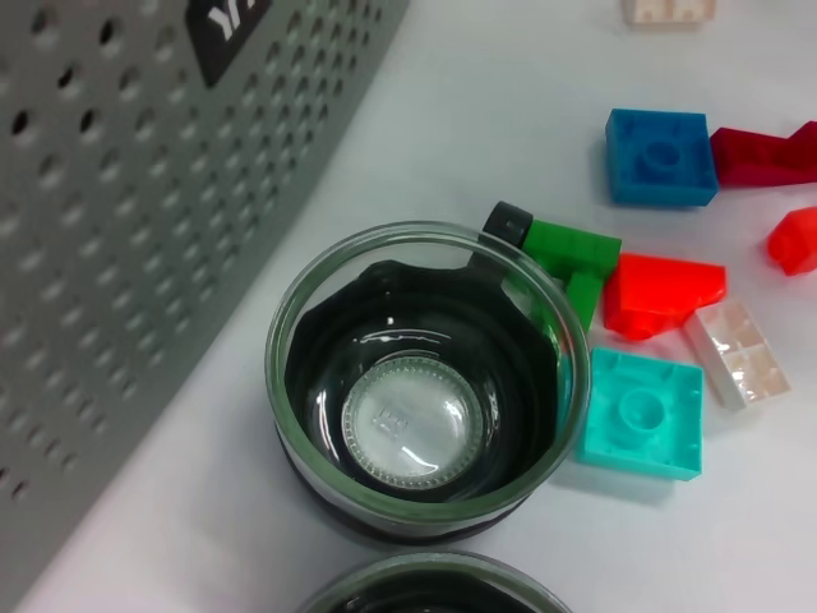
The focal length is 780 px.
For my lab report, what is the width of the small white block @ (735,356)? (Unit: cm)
1.8cm

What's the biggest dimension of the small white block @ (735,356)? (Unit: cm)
3.0cm

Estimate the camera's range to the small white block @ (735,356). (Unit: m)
0.225m

